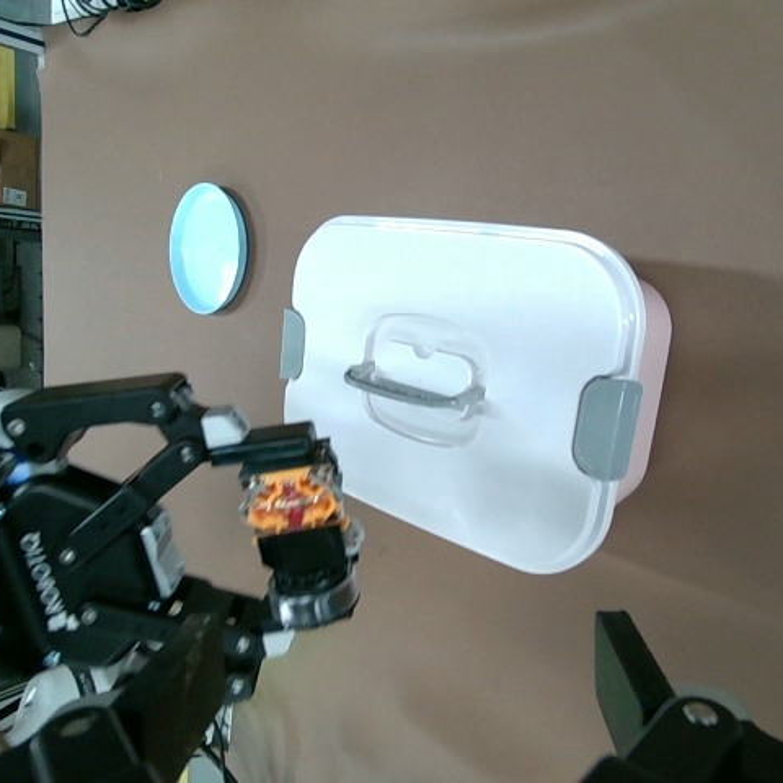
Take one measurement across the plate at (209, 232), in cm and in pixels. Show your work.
Actual span ≈ 18.5 cm
Edges: (208, 183), (208, 314)
Apparent span = 314 - 183 = 131 px
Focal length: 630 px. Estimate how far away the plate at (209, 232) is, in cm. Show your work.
Distance = focal length * actual span / apparent span = 630 * 18.5 / 131 = 89.0 cm
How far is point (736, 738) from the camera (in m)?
0.098
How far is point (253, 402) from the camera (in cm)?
89.7
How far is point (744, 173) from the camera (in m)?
0.477
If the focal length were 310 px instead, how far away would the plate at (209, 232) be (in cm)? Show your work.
Distance = focal length * actual span / apparent span = 310 * 18.5 / 131 = 43.8 cm
